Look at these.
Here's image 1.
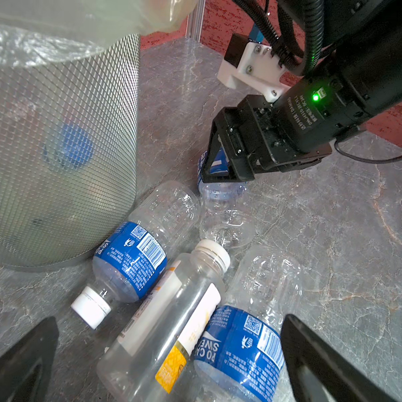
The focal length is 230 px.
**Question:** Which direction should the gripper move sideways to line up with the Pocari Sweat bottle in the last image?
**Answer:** left

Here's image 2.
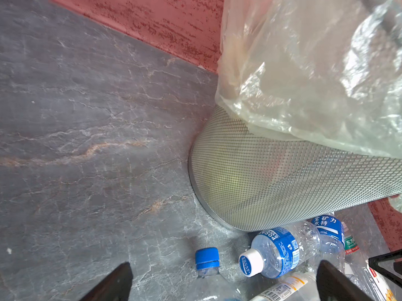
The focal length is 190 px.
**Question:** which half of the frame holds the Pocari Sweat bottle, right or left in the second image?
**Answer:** right

